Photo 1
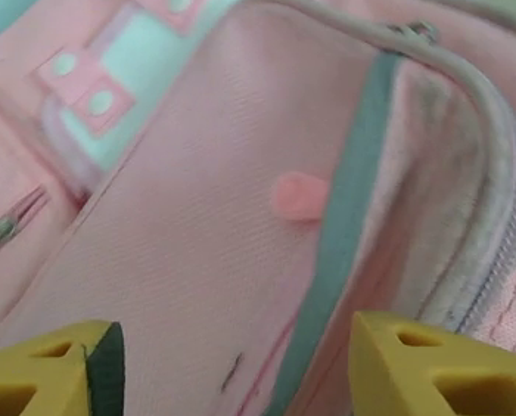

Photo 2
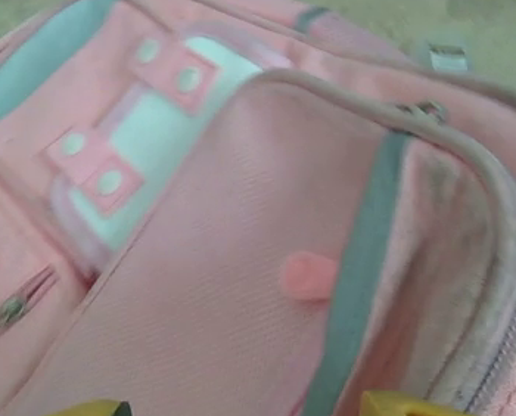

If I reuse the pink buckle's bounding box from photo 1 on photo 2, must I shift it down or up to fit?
down
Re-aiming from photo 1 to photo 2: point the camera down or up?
up
